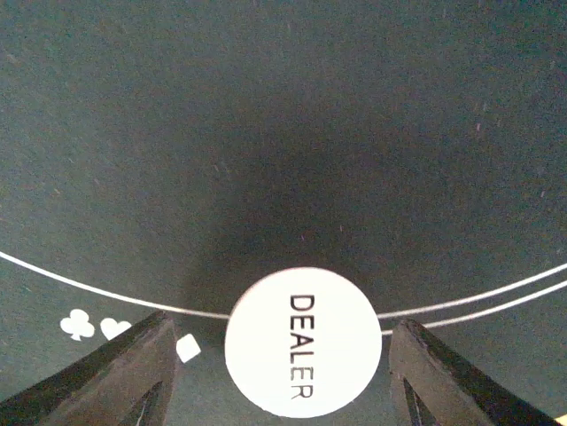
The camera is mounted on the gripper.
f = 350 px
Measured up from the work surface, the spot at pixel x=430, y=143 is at 0.0 inches.
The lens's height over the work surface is 3.9 inches.
